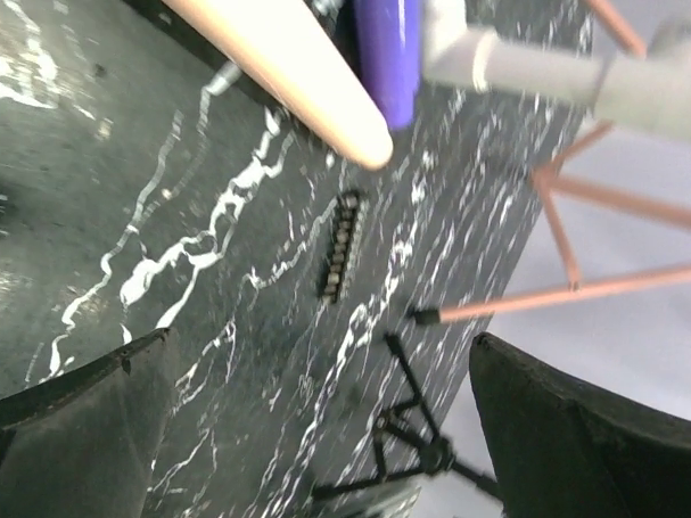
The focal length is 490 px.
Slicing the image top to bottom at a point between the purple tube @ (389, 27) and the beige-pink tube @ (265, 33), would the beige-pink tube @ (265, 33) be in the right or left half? left
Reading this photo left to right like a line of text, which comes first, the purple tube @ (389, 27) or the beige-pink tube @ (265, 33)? the beige-pink tube
